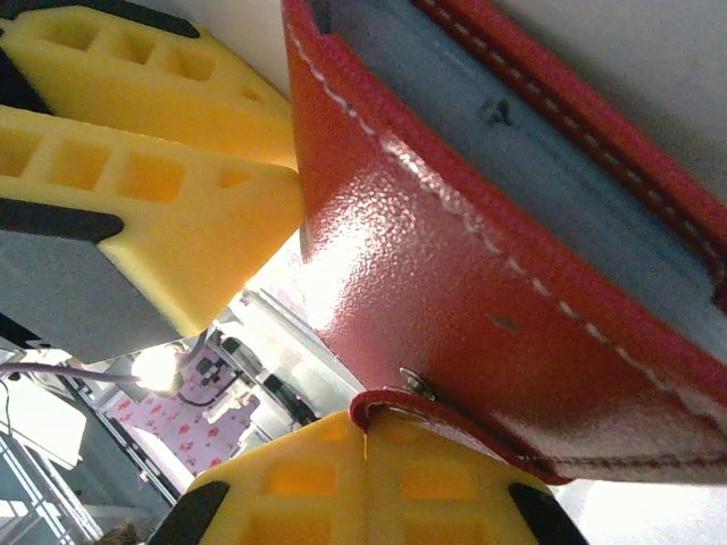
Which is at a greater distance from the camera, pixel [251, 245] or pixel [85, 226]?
Pixel [251, 245].
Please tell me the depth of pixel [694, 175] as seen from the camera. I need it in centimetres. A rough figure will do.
5 cm.
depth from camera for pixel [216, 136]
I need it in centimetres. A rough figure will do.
10 cm.
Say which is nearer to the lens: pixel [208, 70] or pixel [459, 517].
Pixel [459, 517].
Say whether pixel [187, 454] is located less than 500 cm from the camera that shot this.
Yes.
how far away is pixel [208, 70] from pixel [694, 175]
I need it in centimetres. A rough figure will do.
10 cm.
